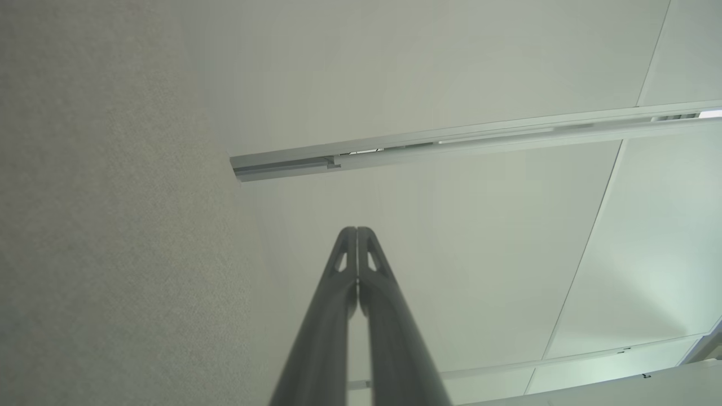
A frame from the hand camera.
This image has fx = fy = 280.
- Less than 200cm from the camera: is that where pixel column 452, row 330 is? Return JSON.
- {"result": true}
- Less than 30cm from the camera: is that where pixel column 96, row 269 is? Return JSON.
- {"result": true}
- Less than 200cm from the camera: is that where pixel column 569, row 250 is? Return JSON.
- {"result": true}
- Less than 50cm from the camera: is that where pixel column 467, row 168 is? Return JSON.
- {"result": false}
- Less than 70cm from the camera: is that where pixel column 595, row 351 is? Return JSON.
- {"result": false}
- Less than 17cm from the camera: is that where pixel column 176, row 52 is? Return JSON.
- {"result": false}
